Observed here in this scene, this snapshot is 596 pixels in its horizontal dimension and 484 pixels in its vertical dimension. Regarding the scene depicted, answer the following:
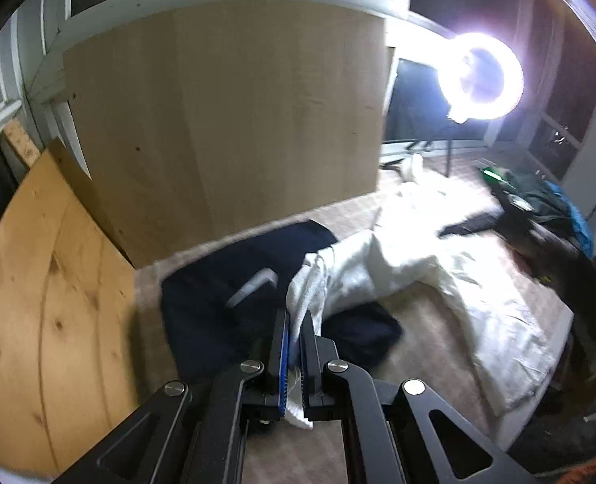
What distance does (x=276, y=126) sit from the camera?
1.167 feet

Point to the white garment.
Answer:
(399, 262)

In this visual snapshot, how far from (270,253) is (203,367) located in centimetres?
18.9

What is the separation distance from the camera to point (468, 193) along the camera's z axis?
2.057 feet

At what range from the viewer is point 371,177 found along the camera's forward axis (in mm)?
548

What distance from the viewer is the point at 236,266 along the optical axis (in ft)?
1.137

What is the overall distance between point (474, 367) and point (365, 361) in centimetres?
23.6

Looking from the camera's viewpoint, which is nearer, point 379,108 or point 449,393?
point 449,393

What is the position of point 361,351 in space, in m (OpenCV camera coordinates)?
(0.079, 0.135, 0.278)

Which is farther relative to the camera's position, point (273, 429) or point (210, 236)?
point (210, 236)

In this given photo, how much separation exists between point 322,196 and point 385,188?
0.191m

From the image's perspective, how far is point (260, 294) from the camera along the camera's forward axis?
31.1cm

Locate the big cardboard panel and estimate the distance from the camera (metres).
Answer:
(226, 133), 0.328 metres

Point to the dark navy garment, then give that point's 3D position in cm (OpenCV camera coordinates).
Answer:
(226, 306), at (-9.2, 8.2, 30.2)

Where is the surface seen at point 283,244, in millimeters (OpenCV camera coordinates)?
(-22, 3, 380)

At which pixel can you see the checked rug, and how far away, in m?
(419, 334), 0.353 m

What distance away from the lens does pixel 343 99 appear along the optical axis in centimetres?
38.5

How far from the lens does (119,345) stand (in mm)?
258

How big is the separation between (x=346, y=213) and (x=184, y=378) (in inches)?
16.91

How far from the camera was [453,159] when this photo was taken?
2.506ft

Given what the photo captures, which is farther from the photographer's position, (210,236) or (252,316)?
(210,236)
